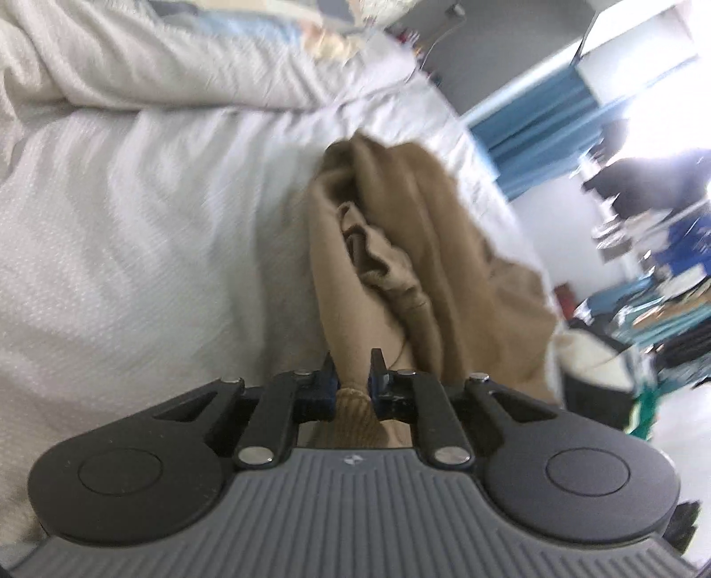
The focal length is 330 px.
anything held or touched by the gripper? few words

part of a brown garment

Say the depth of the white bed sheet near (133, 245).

~0.218 m

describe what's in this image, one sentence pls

A wrist-camera view of a black two-finger gripper at a brown garment lying on a bed with pale bedding, with a bright, cluttered area of hanging fabrics off to the right.

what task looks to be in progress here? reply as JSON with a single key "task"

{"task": "handling a brown garment on a bed, possibly to fold or straighten it"}

